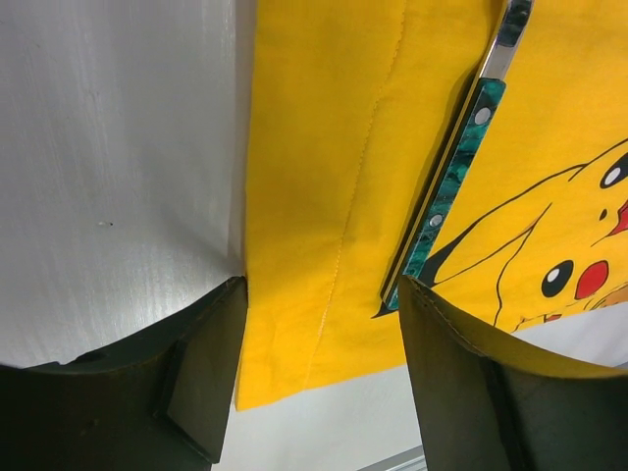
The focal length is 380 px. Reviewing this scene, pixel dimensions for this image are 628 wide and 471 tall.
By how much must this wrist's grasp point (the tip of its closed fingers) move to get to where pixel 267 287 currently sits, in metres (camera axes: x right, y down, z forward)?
(-0.022, 0.002, 0.009)

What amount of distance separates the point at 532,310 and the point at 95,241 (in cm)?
28.1

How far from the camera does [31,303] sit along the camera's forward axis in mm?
123

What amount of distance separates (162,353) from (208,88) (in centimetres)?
7.0

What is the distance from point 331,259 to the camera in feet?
0.535

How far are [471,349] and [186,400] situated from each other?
6.3 cm

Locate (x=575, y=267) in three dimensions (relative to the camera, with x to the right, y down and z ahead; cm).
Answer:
(17.9, 2.2, 26.5)

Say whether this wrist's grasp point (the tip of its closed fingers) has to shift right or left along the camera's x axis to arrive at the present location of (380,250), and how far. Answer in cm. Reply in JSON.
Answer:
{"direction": "right", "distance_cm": 2.6}

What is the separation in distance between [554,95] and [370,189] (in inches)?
3.40

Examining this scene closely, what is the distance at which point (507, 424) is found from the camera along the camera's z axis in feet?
0.199

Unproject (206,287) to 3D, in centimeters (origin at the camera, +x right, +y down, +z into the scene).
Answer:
(-4.3, 2.0, 14.8)

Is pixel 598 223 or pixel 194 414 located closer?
pixel 194 414

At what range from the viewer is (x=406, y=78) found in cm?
12.4

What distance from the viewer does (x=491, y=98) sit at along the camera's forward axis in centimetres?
13.3

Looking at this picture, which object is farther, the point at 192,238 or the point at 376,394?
the point at 376,394

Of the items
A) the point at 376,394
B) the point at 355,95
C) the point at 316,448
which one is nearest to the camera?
the point at 355,95

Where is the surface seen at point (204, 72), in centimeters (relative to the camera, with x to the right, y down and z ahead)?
(-3.0, -4.4, 10.1)

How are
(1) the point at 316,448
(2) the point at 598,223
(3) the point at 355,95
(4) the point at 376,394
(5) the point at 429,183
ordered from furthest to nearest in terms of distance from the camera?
(1) the point at 316,448, (4) the point at 376,394, (2) the point at 598,223, (5) the point at 429,183, (3) the point at 355,95

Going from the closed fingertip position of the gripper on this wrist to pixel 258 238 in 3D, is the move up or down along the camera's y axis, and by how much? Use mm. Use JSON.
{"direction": "up", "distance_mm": 18}

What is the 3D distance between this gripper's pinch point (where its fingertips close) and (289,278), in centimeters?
1.7

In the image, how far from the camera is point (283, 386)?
0.211 meters

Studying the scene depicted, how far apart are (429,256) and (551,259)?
108 millimetres

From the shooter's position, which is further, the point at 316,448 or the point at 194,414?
the point at 316,448

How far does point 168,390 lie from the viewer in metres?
0.076

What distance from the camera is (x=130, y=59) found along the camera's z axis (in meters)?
0.093

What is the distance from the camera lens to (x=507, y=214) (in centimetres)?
19.4

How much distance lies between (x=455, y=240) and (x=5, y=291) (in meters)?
0.182
